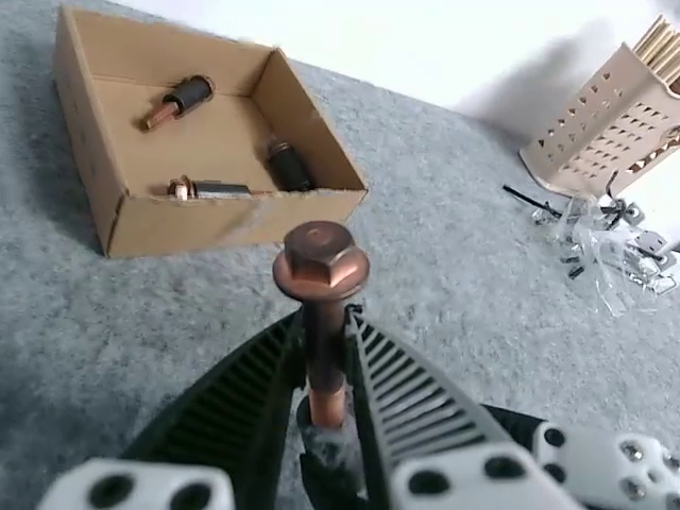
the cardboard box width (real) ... 154 millimeters
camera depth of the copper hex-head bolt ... 99 millimeters
